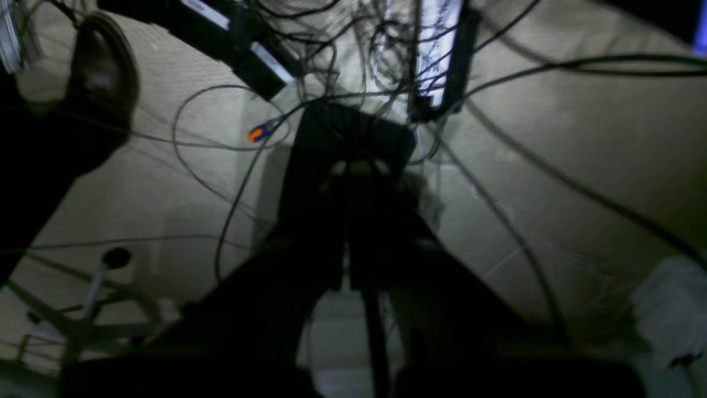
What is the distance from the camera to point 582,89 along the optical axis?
0.968ft

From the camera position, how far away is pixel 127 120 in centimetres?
30.3

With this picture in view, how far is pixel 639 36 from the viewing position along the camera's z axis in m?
0.26
